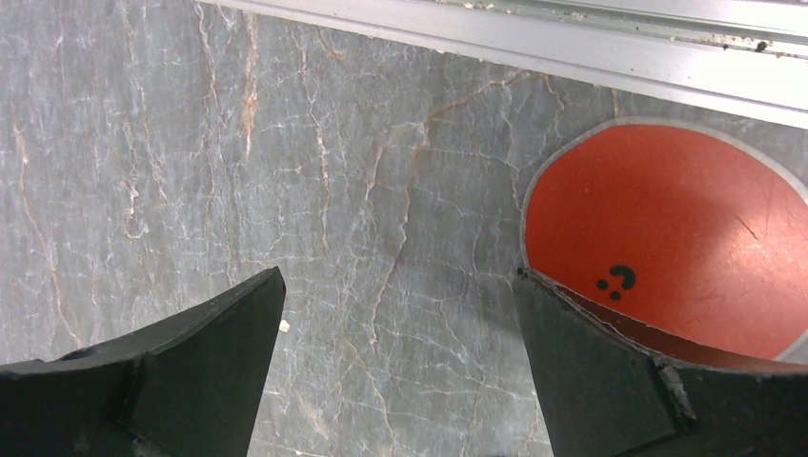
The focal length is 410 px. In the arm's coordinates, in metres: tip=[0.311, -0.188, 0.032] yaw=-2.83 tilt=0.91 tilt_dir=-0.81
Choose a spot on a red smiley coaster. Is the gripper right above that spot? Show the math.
Red smiley coaster: pixel (666, 216)
Where the gripper would land: (428, 265)
Gap right in the picture ≈ 0.083 m
Gap up in the picture ≈ 0.024 m
Picture right, in the arm's axes = (cos(yaw), sin(yaw)) = (cos(-2.83), sin(-2.83)) = (-0.952, -0.307)
Picture up, in the arm's axes = (-sin(yaw), cos(yaw)) = (0.307, -0.952)
Move = gap right × picture right + gap up × picture up = 0.083 × (-0.952, -0.307) + 0.024 × (0.307, -0.952) = (-0.072, -0.048) m
New position = tip + move = (0.311, -0.188) + (-0.072, -0.048) = (0.239, -0.236) m
Length of the move = √((-0.072)² + (-0.048)²) = 0.087 m
Lined up (within 0.02 m)? 0.087 ≥ 0.02, so no
